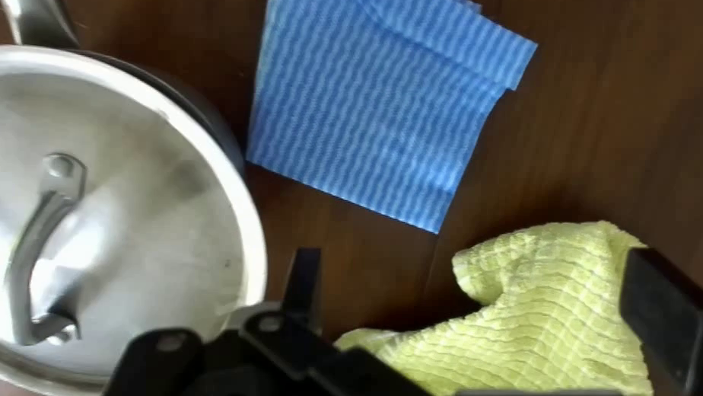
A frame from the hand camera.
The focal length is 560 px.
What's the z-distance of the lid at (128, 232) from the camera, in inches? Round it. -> Roughly 12 inches.
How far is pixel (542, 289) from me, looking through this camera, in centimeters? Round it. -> About 33 centimeters from the camera.
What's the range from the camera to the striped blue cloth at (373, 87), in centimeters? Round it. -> 34 centimeters from the camera.
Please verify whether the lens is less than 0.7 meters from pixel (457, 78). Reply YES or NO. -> YES
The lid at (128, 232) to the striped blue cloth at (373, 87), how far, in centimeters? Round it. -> That's roughly 16 centimeters.
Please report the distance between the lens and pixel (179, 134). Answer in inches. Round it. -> I'd estimate 11 inches.
